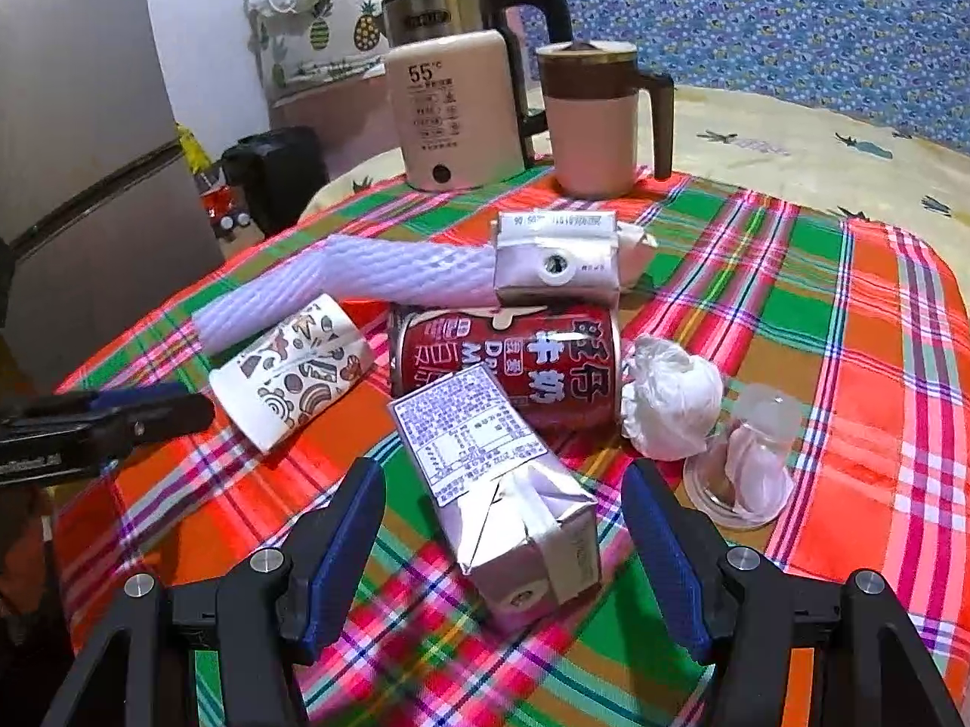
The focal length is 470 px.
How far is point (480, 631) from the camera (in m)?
0.132
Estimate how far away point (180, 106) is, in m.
0.960
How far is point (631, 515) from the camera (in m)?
0.110
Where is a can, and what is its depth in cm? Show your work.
Position in the image: (554, 357)
Edge pixels: (389, 369), (620, 365)
Size in the image = sqrt((620 - 389)^2 + (369 - 365)^2) = 231 px
Real size: about 8.8 cm
Depth = focal length * real size / size in the image = 470 * 8.8 / 231 = 17.9 cm
